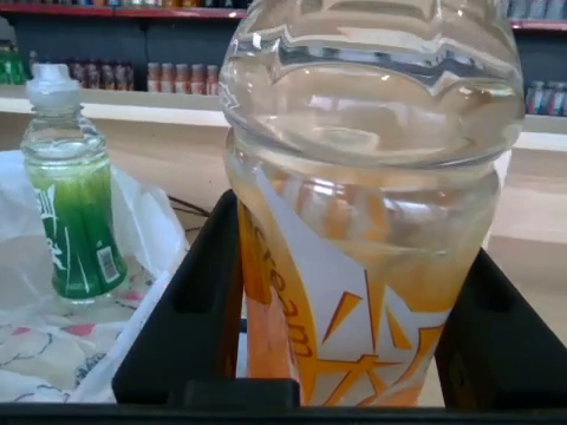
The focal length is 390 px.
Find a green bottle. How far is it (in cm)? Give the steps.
Location: (70, 189)
Opposite edges: (43, 63), (99, 295)
Size in the image = √((99 - 43)² + (295 - 63)²) = 239 px
True size ≈ 22.1 cm
Depth = focal length · true size / size in the image = 390 · 22.1 / 239 = 36.1 cm
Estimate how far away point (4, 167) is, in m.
0.406
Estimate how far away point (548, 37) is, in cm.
166.6
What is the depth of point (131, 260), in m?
0.426
